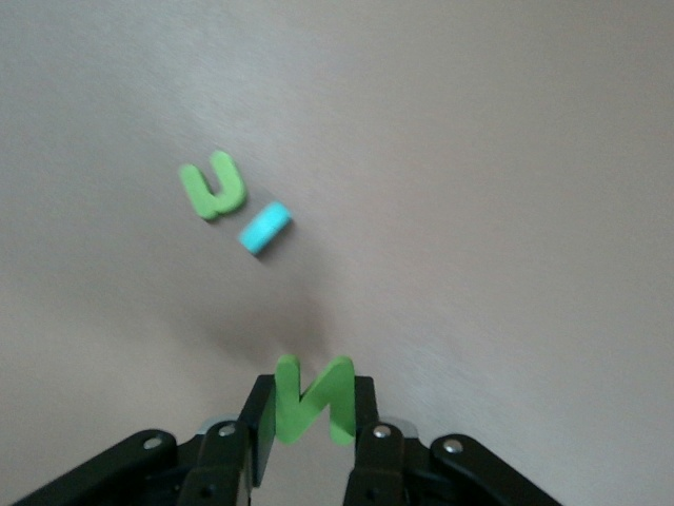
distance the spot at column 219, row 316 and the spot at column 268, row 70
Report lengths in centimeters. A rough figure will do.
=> 11cm
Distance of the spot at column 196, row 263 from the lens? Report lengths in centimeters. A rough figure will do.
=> 18cm
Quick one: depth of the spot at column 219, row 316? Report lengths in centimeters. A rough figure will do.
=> 19cm
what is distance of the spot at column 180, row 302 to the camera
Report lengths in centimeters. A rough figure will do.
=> 18cm
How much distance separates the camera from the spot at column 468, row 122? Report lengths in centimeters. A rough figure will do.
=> 19cm
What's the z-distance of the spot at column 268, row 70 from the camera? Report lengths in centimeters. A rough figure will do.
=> 18cm
